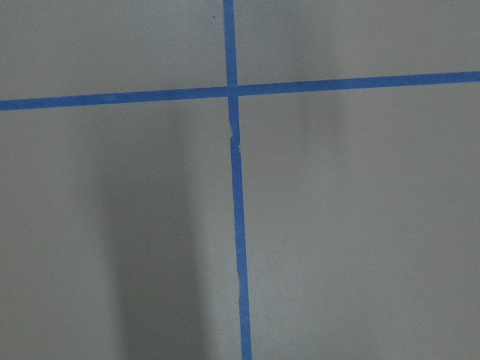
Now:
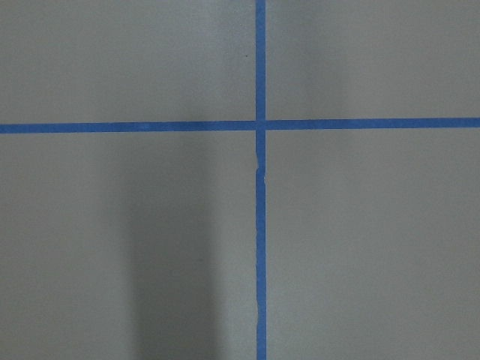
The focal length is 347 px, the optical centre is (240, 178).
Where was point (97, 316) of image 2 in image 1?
[75, 297]
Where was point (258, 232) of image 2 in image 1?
[235, 203]
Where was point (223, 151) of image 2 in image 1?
[195, 120]
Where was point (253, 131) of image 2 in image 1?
[225, 98]
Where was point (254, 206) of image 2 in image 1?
[230, 176]
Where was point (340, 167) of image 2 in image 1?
[317, 131]
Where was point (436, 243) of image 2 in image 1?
[419, 205]
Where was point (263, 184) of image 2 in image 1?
[238, 153]
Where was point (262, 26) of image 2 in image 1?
out of view
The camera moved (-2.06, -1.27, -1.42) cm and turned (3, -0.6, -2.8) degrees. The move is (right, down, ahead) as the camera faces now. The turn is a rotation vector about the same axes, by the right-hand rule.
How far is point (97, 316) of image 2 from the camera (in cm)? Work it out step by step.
Match in image 1: (75, 297)
Lens distortion: small
Corrected for the turn = (75, 297) rotated by (-3, 0.6, 2.8) degrees = (70, 309)
Disparity in x = 70 − 97 = -27 px
Pixels from centre = 70 − 240 = -170 px
Depth = (focal length × move right − pixels from centre × move ahead) / disparity = (347 × (-2.06) − (-170) × (-1.42)) / (-27) = (-714.82 − 241.4) / (-27) = -956.22 / (-27) = 35.4 cm
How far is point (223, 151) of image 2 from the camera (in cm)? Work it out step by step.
Match in image 1: (195, 120)
Lens distortion: small
Corrected for the turn = (195, 120) rotated by (-3, 0.6, 2.8) degrees = (201, 137)
Disparity in x = 201 − 223 = -22 px
Pixels from centre = 201 − 240 = -39 px
Depth = (focal length × move right − pixels from centre × move ahead) / disparity = (347 × (-2.06) − (-39) × (-1.42)) / (-22) = (-714.82 − 55.38) / (-22) = -770.2 / (-22) = 35.0 cm
